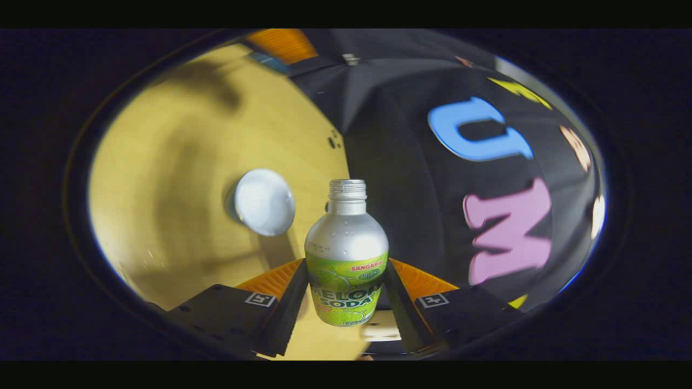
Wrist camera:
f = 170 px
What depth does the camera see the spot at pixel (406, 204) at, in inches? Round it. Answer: 18
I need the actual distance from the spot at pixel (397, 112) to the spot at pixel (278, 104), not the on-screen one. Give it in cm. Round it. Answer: 43
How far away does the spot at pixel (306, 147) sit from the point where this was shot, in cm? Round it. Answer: 33
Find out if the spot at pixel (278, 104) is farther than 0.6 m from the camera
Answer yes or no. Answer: No
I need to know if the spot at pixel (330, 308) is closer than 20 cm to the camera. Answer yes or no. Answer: Yes
